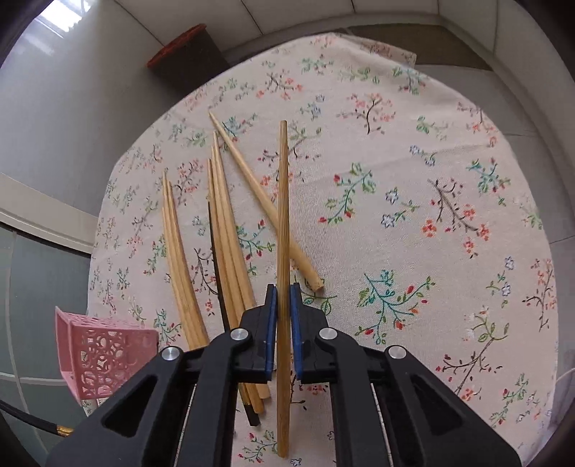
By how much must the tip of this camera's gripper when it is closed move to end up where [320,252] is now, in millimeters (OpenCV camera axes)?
(24, -27, 20)

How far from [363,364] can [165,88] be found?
40.00 inches

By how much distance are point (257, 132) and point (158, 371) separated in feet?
0.69

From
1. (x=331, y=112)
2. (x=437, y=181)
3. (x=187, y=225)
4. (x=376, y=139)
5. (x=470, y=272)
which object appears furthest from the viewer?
(x=187, y=225)

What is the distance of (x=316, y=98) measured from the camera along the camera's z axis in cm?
18.7

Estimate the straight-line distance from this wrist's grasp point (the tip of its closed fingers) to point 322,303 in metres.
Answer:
0.03

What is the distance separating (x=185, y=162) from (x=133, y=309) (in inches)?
7.47

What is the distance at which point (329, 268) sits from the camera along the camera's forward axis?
144 mm

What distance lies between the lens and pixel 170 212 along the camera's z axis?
21.8 centimetres

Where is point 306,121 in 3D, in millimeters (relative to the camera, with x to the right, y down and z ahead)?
(22, -108, 184)

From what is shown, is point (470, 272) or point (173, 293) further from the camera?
point (173, 293)

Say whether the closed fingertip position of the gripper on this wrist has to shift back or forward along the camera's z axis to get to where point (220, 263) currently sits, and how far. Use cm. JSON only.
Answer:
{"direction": "forward", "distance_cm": 4.2}

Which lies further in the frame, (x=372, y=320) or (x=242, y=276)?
(x=242, y=276)

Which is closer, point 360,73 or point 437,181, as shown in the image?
point 437,181

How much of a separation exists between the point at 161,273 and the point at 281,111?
207 millimetres

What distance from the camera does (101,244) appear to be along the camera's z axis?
0.29m

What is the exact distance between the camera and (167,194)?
0.23m

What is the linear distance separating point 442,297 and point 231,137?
0.773 feet

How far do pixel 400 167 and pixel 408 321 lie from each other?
0.354ft

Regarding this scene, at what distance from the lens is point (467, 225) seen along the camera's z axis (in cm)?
11.2

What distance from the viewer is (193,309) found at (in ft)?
0.56

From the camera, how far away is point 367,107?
0.17 m

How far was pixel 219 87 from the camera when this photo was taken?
0.797ft

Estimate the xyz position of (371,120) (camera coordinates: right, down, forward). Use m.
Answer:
(0.076, -0.102, 0.161)

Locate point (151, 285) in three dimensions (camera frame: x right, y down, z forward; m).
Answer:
(-0.144, 0.052, 0.208)

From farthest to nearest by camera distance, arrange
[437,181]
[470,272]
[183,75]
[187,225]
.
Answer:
[183,75]
[187,225]
[437,181]
[470,272]

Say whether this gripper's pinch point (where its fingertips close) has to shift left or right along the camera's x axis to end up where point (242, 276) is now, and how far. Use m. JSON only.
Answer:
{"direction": "left", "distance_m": 0.032}
